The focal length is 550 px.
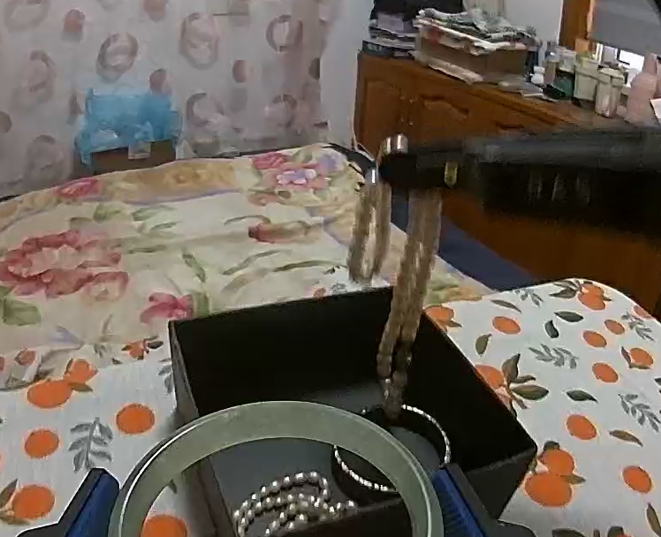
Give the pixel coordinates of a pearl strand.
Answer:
(290,502)

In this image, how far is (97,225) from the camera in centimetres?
111.5

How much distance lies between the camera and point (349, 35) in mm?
2182

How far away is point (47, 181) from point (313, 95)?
109.9 cm

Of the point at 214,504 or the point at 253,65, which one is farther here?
the point at 253,65

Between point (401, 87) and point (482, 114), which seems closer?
point (482, 114)

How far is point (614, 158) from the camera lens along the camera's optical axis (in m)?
0.114

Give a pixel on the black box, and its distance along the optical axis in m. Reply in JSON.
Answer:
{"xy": [490, 415], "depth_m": 0.232}

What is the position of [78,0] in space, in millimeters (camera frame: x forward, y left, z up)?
(1616, 856, 985)

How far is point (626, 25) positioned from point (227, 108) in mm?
1543

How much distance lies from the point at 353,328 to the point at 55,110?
1.883m

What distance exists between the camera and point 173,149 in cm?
190.6

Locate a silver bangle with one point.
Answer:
[365,481]

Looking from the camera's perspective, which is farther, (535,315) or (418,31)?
(418,31)

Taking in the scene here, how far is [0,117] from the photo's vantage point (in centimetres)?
164.9

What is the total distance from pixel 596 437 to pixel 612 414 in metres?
0.030

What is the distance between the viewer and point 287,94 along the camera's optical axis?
2117mm

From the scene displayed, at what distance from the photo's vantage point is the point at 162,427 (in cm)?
26.6

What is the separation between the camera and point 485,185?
0.139m

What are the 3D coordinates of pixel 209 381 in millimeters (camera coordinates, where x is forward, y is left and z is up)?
(269, 61, -58)
